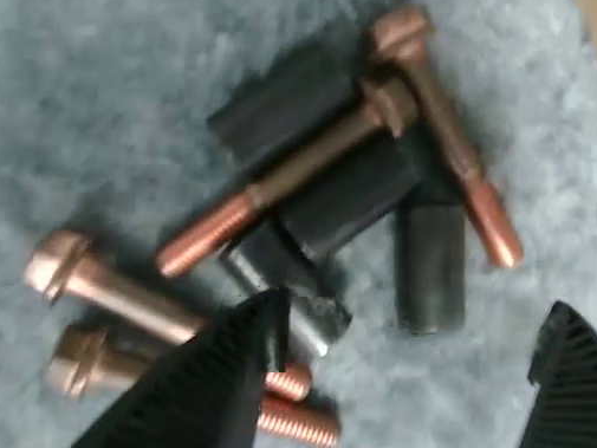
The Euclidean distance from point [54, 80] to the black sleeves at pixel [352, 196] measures 7.8 centimetres.
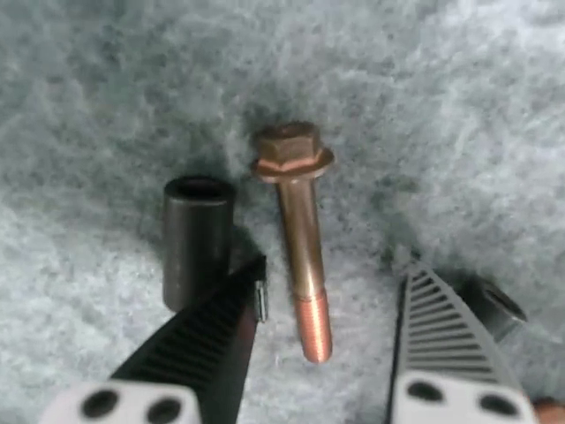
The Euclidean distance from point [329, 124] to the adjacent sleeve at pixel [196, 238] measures 4.4 centimetres.
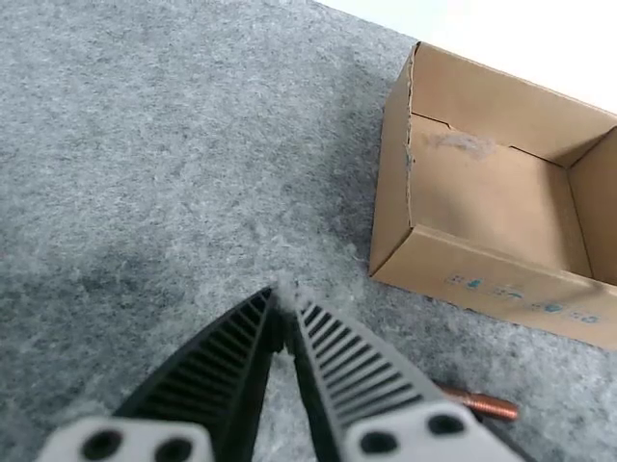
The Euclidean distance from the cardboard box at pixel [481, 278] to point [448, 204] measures 7.5 centimetres.
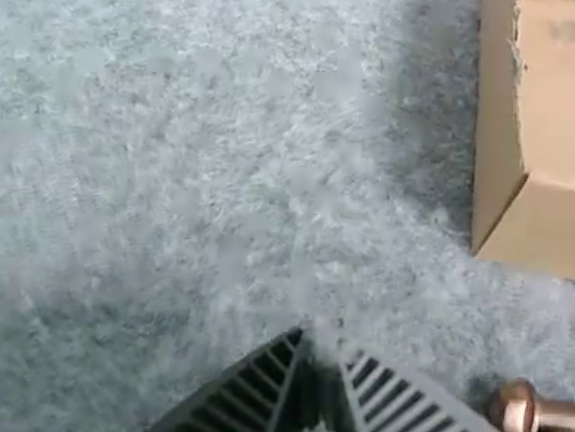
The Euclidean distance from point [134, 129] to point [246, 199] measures 4.9 centimetres.
